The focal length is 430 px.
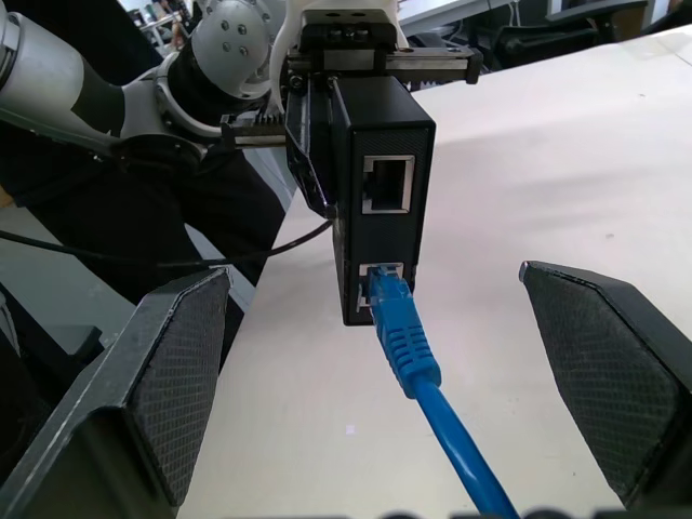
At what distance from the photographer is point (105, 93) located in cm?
29.4

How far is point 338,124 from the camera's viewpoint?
118 millimetres

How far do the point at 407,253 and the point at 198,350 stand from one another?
0.215 feet

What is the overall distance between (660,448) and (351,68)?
0.141 meters

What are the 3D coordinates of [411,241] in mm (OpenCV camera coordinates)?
(20, -5, 120)

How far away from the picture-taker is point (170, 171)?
320 millimetres

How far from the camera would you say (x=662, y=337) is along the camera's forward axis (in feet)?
0.210

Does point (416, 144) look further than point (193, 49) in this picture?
No

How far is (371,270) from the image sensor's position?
124 mm

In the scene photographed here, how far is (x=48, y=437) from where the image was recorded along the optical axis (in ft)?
0.174

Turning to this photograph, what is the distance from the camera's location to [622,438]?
0.068 metres

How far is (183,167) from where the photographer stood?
31.6 cm

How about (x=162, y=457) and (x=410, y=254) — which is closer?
(x=162, y=457)

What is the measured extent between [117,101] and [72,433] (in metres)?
0.308

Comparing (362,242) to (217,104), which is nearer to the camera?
(362,242)

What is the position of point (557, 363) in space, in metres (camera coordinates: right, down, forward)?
(0.046, 0.022, 0.089)

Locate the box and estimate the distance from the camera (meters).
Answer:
[374, 195], 0.112 meters

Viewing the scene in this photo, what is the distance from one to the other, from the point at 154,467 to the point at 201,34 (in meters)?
0.249
